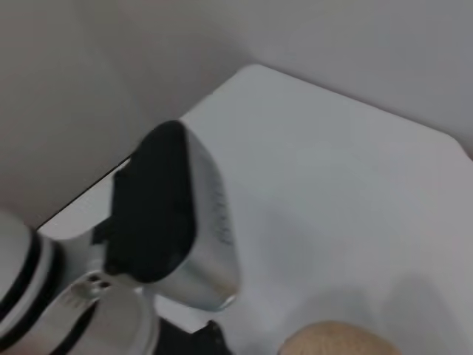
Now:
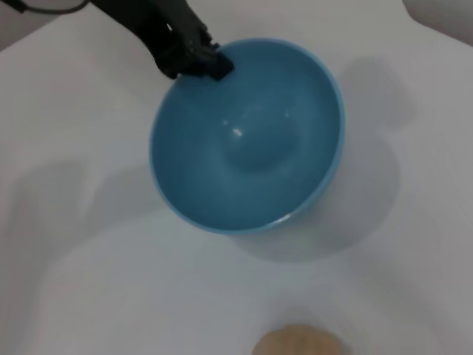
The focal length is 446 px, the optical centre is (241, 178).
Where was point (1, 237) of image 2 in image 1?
out of view
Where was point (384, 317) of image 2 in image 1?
out of view
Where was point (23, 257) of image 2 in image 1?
out of view
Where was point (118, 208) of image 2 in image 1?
out of view
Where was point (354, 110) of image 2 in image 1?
[442, 270]
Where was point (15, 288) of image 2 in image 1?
out of view
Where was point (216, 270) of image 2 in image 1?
out of view
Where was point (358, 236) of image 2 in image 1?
out of view
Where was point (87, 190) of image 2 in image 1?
out of view
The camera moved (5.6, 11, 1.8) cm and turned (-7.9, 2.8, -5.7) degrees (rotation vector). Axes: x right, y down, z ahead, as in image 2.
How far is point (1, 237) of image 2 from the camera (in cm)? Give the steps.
Match in image 1: out of view, so can't triangulate
Estimated depth ≈ 46.6 cm
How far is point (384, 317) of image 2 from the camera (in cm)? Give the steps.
Match in image 1: out of view, so can't triangulate
Estimated depth ≈ 32.9 cm
